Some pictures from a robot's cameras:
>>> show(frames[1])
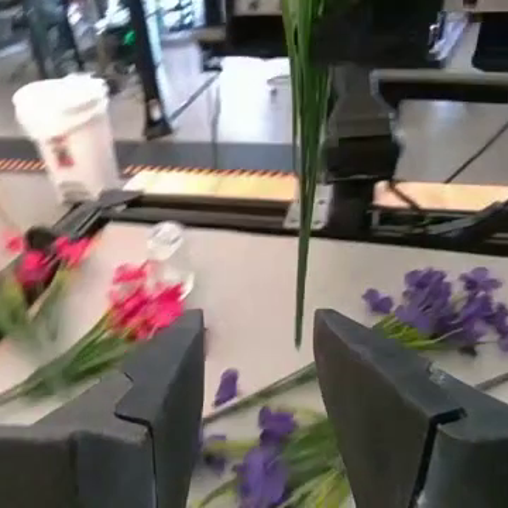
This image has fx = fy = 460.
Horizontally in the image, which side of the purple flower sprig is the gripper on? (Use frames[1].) Left
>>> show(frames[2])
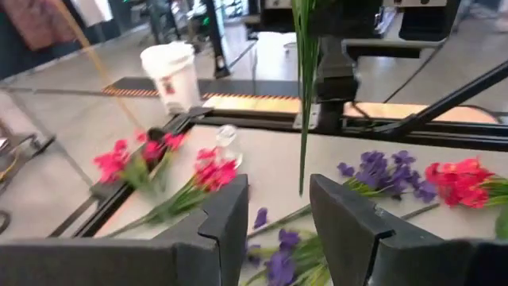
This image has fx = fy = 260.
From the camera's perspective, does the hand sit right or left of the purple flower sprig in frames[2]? Left
